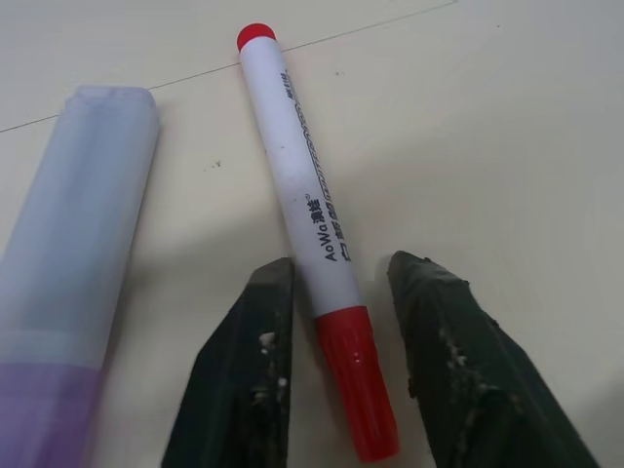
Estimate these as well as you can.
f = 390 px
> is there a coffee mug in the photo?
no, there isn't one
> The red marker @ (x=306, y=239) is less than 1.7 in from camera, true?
No
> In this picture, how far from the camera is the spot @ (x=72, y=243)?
4 in
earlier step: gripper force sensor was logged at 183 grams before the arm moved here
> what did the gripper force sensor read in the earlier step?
183 grams
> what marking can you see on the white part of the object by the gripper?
it has black printed lettering running along its length, including the word aowa.
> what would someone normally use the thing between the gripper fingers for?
it's a marker, used for writing or drawing.
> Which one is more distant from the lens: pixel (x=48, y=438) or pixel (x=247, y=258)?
Pixel (x=247, y=258)
